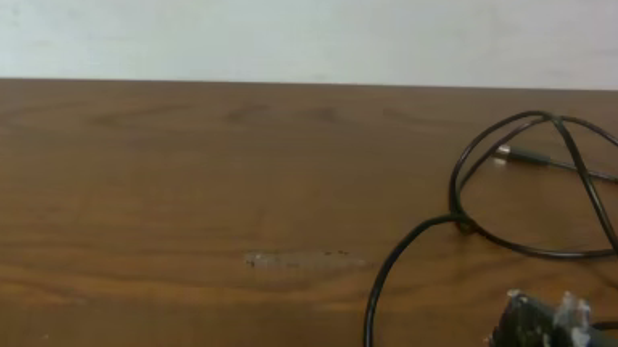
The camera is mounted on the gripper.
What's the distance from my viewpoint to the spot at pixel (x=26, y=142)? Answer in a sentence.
Relative to the camera, the spot at pixel (x=26, y=142) sits at a depth of 469 mm.
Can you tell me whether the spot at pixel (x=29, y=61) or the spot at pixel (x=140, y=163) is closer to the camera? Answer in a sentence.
Between the spot at pixel (x=140, y=163) and the spot at pixel (x=29, y=61), the nearer to the camera turns out to be the spot at pixel (x=140, y=163).
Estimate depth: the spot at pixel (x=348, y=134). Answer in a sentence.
The spot at pixel (x=348, y=134) lies at roughly 539 mm from the camera.
